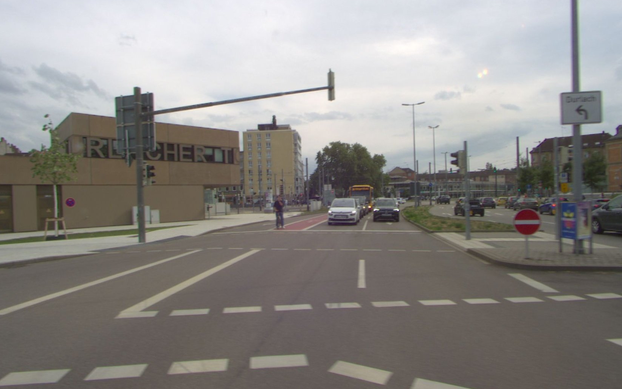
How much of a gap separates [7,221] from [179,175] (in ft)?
36.7

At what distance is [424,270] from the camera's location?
7.97 metres

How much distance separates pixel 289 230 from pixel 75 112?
57.3 feet

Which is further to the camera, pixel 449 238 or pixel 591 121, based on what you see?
pixel 449 238

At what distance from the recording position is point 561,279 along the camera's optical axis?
23.2ft

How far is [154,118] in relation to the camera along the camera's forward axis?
617 inches

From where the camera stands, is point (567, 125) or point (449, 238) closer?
point (567, 125)

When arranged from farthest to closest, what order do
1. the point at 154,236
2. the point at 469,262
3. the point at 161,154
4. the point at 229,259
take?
the point at 161,154
the point at 154,236
the point at 229,259
the point at 469,262

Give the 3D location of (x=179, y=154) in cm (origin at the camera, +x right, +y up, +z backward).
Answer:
(-1061, 309, -3001)

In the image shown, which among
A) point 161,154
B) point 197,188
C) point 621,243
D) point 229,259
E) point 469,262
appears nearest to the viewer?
point 469,262

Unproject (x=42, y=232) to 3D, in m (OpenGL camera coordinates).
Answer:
(-15.66, -2.17, -21.52)

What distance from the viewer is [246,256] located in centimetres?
1005

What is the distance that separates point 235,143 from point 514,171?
49.0m

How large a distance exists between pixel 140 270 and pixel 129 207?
69.9 feet

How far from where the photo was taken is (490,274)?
763cm

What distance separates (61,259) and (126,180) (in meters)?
17.8

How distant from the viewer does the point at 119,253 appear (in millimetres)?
11612

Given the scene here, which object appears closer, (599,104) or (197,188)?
(599,104)

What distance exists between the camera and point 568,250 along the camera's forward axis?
9.97 meters

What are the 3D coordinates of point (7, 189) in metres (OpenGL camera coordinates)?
(-18.69, 0.28, -22.71)

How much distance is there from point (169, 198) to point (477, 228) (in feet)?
72.8

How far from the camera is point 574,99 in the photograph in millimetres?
9083

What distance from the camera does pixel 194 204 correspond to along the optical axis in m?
30.5
